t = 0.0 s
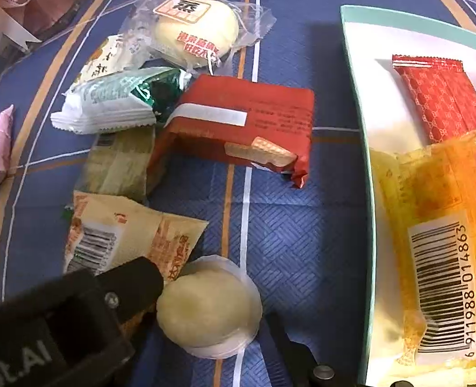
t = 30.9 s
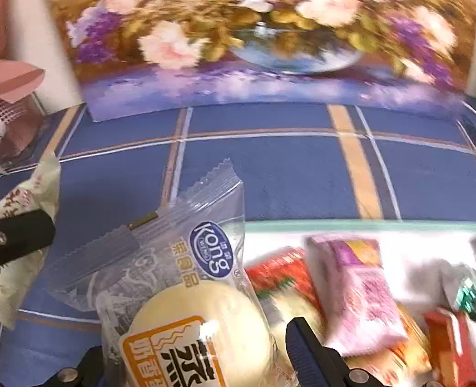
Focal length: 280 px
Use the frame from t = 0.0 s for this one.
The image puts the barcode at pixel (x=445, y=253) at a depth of 6.9 centimeters.
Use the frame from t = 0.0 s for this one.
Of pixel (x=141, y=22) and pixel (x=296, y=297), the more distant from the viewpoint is pixel (x=141, y=22).
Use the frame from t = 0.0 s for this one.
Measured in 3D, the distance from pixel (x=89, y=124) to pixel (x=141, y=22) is 8.9 centimeters.
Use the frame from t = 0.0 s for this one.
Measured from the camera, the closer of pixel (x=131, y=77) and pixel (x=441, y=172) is pixel (x=441, y=172).
